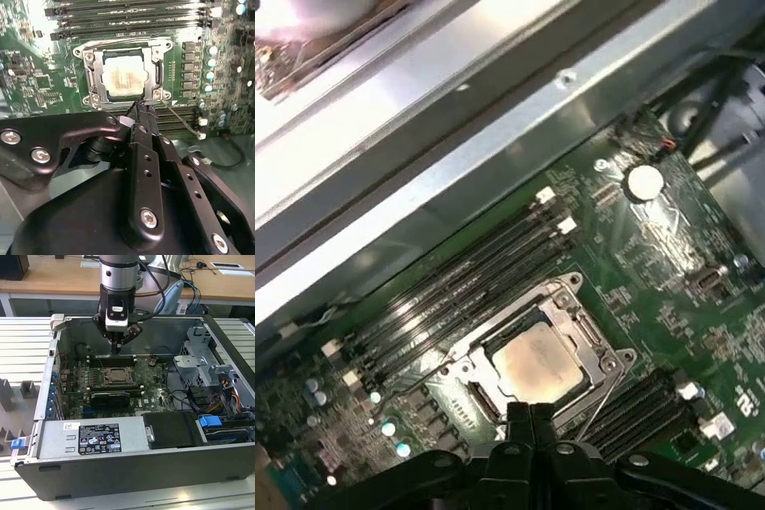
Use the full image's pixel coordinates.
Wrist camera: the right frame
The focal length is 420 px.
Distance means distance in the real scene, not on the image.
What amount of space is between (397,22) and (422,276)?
0.17 m

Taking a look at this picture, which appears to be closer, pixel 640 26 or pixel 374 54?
pixel 640 26

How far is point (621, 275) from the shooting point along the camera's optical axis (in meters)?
0.25

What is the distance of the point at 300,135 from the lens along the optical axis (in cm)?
27.4

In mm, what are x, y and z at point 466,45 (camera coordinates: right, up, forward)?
(-28, 138, 276)

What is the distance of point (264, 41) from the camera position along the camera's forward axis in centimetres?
26.3

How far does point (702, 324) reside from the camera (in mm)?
251

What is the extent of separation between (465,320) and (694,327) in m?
0.14

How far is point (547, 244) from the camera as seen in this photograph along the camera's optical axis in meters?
0.25

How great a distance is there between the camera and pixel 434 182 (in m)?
0.10

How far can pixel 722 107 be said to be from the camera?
26.3 centimetres

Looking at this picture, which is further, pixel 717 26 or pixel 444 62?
pixel 444 62

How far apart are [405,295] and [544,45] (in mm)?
179

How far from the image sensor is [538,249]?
247mm

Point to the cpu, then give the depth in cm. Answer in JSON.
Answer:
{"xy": [536, 363], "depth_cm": 24.2}

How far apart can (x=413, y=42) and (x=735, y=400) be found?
0.992 feet

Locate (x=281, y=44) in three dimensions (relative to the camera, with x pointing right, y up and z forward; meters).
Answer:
(-0.146, 0.134, 0.265)

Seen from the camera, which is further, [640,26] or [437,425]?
[437,425]
